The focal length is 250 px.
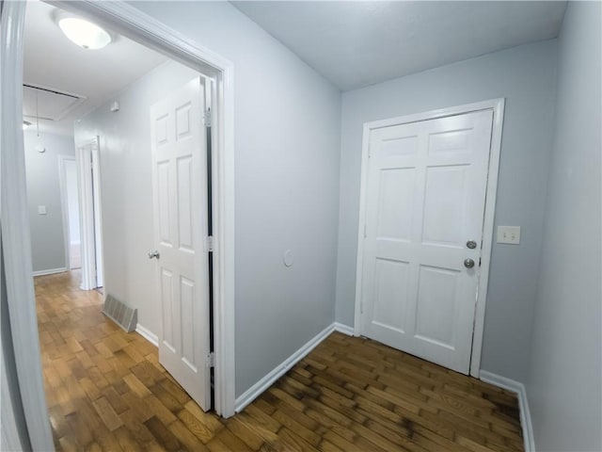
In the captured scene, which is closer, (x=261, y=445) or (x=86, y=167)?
(x=261, y=445)

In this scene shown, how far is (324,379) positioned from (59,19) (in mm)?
2910

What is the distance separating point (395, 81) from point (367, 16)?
0.83 m

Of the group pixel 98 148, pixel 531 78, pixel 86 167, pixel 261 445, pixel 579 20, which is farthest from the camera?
pixel 86 167

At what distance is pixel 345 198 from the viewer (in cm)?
251

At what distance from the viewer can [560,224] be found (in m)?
1.21

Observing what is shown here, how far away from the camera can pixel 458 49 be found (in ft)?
5.66

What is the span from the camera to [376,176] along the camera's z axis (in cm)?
231

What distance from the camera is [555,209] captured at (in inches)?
52.6

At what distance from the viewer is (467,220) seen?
75.3 inches

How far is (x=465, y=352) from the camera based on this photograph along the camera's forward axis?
78.0 inches

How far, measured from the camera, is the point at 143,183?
2.27m

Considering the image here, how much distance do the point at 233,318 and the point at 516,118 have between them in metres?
2.28

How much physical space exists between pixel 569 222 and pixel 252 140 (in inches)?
62.7

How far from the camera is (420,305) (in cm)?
217

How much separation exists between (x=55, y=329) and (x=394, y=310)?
334 cm

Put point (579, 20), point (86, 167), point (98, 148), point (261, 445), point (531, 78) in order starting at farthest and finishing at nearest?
point (86, 167)
point (98, 148)
point (531, 78)
point (261, 445)
point (579, 20)

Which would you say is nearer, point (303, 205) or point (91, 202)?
point (303, 205)

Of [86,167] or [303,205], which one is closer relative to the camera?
[303,205]

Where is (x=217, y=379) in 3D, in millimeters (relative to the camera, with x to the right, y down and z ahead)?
(-514, 950, 1566)

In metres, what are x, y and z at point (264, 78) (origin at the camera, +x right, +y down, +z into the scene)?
(-0.23, -0.94, 1.62)

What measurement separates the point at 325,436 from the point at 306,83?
2.38 metres

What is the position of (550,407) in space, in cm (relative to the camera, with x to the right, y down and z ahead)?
(111, 80, 112)
